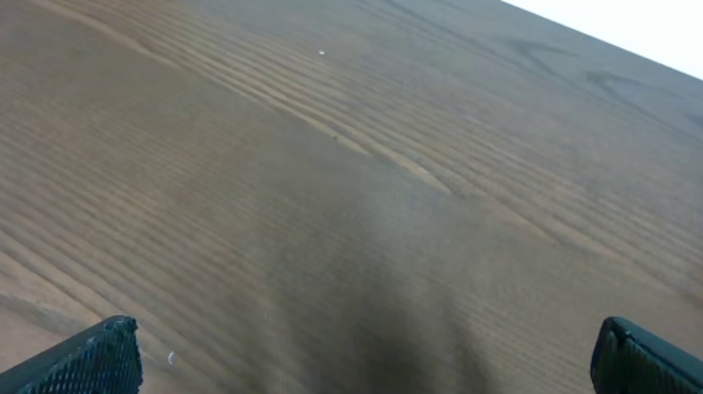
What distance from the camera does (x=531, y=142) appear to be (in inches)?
15.03

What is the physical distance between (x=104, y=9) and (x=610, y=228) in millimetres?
429

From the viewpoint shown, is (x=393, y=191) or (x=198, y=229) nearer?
(x=198, y=229)

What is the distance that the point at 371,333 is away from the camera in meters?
0.246

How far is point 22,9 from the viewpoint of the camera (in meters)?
0.365

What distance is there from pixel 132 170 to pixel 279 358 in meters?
0.145

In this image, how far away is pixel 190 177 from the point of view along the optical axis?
29.0 centimetres

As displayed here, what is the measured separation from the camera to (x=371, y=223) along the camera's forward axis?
293 millimetres

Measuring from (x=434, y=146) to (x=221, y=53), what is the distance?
0.608 ft

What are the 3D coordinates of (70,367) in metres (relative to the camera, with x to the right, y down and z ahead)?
(-0.045, 0.027, 0.077)

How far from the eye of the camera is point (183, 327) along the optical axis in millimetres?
230

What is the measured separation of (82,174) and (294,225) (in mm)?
126

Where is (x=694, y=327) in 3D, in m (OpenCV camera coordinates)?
(0.212, 0.081, 0.290)

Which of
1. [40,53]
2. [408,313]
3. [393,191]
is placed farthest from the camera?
[40,53]

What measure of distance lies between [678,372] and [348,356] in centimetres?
17.8

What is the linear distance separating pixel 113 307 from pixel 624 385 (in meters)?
0.217

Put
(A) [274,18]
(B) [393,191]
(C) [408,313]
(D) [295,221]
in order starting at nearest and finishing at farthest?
(C) [408,313] < (D) [295,221] < (B) [393,191] < (A) [274,18]

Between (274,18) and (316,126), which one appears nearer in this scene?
(316,126)

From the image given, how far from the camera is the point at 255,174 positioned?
0.990 feet

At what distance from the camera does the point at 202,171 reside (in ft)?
0.965

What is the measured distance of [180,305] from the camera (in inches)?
9.32

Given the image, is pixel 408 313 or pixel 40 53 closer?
pixel 408 313

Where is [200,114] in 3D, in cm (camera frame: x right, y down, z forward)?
(-10.4, -5.7, 32.7)
